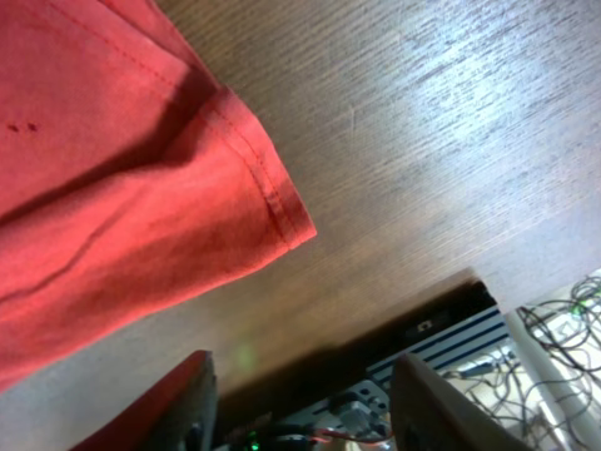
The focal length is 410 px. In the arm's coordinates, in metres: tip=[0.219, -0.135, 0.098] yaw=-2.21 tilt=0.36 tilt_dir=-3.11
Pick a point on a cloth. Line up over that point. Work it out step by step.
Cloth: pixel (100, 194)
Spot straight below the gripper: (251, 165)
Gap right in the image ≈ -0.059 m
Gap up in the image ≈ -0.006 m
Image right, in the arm's axes = (cos(yaw), sin(yaw)) = (cos(-2.21), sin(-2.21)) = (-0.597, -0.803)
Image up, in the arm's axes = (-sin(yaw), cos(yaw)) = (0.803, -0.597)
Move = gap right × image right + gap up × image up = -0.059 × (-0.597, -0.803) + (-0.006) × (0.803, -0.597) = (0.030, 0.051) m
Goal = tip + move = (0.219, -0.135) + (0.030, 0.051) = (0.249, -0.084) m
Length of the move = √(0.030² + 0.051²) = 0.059 m
Lined up before moving (within 0.02 m)? 0.059 ≥ 0.02, so no
